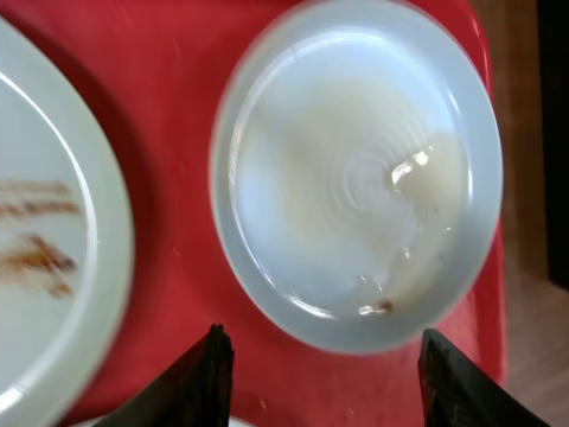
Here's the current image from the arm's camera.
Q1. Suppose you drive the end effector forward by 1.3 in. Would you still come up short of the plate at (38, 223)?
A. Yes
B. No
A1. A.

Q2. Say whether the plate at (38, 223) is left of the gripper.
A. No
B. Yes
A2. B.

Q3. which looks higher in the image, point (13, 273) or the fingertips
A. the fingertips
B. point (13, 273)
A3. B.

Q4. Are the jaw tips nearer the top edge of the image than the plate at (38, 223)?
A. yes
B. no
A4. B.

